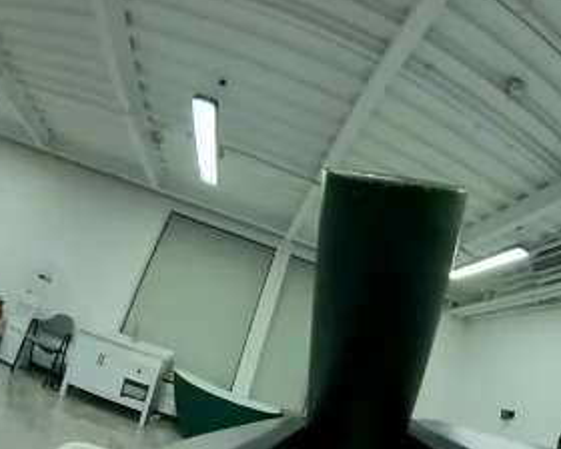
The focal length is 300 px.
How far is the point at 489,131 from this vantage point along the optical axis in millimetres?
1866

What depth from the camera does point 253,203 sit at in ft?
13.738

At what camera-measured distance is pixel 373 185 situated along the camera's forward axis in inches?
3.09

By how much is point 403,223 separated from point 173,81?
2.990 meters

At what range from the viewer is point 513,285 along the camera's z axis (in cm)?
332.4

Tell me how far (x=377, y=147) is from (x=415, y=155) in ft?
1.098

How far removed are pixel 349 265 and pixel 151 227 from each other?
14.736 ft

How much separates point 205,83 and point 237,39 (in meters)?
0.581

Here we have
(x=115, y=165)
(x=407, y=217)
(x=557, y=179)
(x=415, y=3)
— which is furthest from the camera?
(x=115, y=165)

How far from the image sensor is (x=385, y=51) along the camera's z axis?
5.275 ft

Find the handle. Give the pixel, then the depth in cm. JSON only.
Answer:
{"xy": [373, 339], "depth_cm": 8.1}

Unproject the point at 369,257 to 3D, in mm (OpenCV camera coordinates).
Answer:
(24, 9, 80)

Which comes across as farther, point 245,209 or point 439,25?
point 245,209

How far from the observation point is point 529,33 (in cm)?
120.0

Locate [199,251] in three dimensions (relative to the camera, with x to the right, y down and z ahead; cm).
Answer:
(-111.8, 35.6, 421.6)

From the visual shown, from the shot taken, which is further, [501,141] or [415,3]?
[501,141]

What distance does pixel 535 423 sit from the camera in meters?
2.304

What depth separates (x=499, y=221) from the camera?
2486 millimetres
